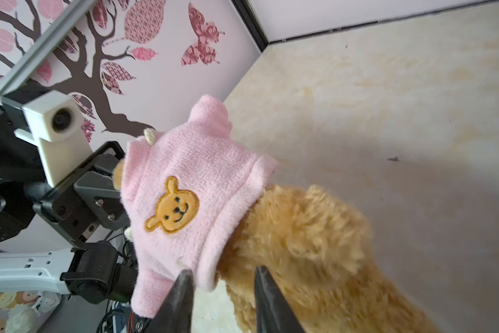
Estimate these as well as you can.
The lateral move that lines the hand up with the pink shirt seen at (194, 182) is 1.7 cm left.
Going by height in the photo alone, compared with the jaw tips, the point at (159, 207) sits higher.
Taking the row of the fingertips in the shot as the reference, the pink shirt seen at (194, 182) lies above it.
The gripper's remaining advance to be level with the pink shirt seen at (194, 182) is 6.0 cm.
